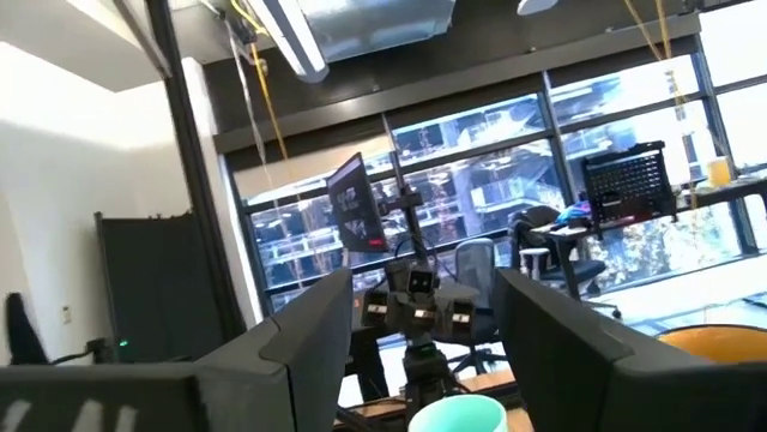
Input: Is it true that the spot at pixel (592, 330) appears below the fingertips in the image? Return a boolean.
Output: true
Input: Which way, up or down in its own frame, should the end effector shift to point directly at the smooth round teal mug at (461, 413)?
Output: down
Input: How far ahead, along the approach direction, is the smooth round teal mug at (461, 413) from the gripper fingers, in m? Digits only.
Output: 0.189
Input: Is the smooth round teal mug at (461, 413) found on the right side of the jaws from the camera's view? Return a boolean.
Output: true
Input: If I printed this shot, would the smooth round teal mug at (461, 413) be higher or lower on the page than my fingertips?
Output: lower
